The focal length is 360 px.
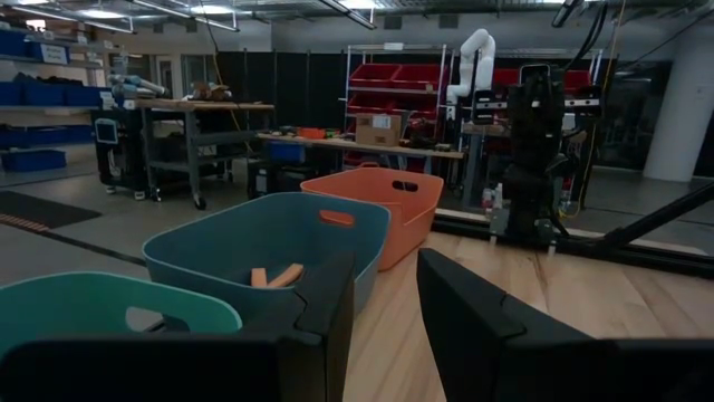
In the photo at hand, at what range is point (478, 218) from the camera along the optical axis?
2.755 ft

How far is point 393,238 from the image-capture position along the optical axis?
1.798 feet

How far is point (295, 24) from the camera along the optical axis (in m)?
5.319

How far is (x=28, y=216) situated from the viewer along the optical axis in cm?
305.4

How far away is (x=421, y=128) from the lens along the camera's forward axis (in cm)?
306.2

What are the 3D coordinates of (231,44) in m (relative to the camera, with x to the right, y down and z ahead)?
(-1.878, -2.359, 5.275)

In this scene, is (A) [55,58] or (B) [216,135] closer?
(B) [216,135]

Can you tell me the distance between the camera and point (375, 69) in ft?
13.212

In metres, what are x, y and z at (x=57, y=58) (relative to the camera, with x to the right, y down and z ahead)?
(-3.993, -1.933, 4.729)

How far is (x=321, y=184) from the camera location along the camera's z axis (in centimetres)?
65.7

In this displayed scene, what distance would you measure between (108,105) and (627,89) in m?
6.219

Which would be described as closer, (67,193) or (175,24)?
(67,193)

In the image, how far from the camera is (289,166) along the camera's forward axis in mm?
3121

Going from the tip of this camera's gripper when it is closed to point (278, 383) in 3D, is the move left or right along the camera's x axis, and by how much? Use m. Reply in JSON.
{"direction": "left", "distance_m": 0.018}

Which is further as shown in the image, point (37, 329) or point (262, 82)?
point (262, 82)

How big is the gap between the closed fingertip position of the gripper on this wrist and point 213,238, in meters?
0.350

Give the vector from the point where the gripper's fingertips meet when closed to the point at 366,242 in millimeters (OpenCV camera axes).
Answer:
(0, 35, 402)

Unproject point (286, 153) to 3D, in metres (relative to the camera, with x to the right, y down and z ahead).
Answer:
(-0.677, -0.474, 3.345)

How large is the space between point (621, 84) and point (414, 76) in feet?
10.106

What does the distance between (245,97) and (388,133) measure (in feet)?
8.292

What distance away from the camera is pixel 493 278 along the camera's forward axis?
56.9 centimetres

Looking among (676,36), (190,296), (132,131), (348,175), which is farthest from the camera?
(676,36)

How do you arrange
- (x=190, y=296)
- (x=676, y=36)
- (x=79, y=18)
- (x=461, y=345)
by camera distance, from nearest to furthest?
(x=461, y=345) < (x=190, y=296) < (x=676, y=36) < (x=79, y=18)

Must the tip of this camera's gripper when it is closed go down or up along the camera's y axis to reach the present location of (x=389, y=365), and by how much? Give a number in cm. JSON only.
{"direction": "down", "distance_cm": 14.4}

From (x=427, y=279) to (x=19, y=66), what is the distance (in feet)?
20.843

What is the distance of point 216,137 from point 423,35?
11.063 ft

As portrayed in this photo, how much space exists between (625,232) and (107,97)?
4.256m
